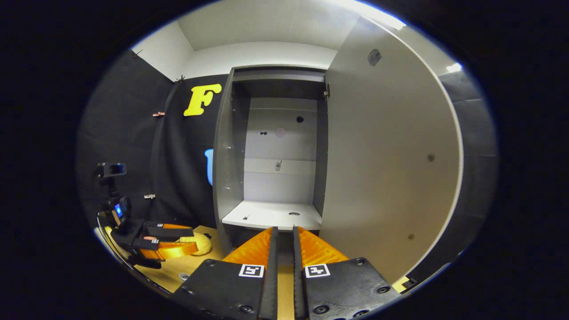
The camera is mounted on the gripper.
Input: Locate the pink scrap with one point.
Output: I don't see the pink scrap anywhere in the frame.
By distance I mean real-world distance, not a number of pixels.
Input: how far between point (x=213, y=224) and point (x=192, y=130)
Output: 85.4 cm.
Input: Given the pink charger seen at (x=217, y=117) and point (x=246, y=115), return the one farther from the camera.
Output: I can't spot any pink charger.
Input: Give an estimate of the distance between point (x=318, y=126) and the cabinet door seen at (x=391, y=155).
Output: 52.3 cm.
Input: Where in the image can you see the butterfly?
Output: I can't tell, because I don't see any butterfly.
